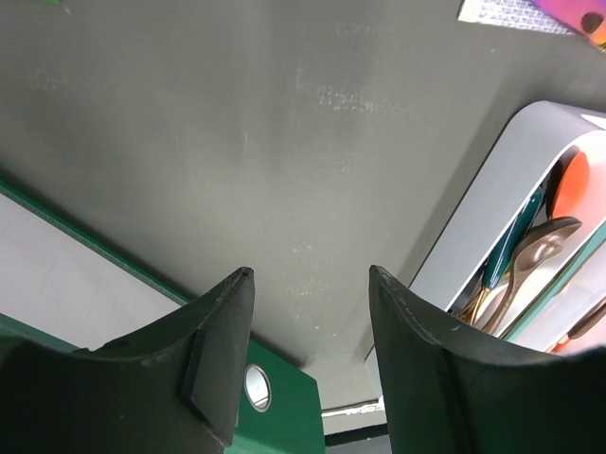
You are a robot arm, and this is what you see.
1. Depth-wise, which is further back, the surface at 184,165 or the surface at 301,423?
the surface at 301,423
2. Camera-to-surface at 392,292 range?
113 millimetres
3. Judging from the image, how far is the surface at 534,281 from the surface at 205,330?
282 millimetres
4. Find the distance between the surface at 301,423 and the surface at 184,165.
199 millimetres
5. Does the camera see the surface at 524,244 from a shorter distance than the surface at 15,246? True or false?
false
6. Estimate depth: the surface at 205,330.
85 millimetres
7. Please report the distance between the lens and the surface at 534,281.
285 millimetres
